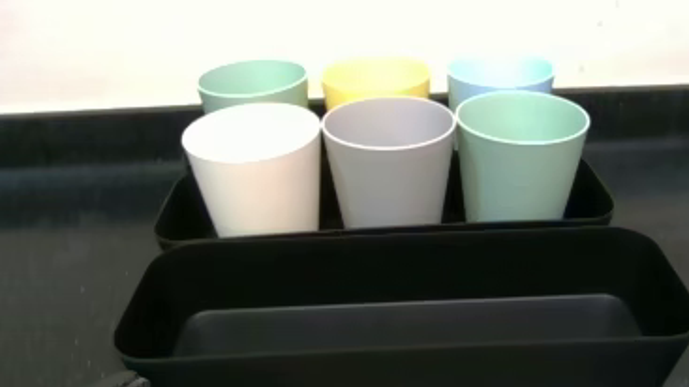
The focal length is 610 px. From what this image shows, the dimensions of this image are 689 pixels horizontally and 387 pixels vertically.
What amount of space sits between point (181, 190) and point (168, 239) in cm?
4.9

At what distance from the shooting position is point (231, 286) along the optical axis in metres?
0.351

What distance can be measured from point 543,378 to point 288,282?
15.0 cm

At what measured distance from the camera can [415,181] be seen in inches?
13.38

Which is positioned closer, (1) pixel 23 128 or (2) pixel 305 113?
(2) pixel 305 113

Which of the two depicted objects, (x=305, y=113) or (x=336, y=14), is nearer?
(x=305, y=113)

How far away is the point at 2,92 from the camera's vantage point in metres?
0.544

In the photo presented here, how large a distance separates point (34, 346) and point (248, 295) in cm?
12.0

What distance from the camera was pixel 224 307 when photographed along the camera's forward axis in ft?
1.173

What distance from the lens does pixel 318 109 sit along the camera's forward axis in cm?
51.8

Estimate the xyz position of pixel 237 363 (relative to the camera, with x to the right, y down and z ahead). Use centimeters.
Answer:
(-4.7, 7.6, 27.3)

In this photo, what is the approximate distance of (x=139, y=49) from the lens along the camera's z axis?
522 mm

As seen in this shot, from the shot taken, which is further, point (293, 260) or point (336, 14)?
point (336, 14)

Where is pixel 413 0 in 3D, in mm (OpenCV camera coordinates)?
(57, -153, 494)

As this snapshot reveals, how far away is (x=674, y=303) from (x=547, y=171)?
0.099 meters

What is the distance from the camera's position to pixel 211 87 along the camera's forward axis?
18.33 inches

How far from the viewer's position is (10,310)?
0.386m

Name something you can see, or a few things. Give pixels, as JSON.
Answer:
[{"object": "black tray", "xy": [408, 333]}]
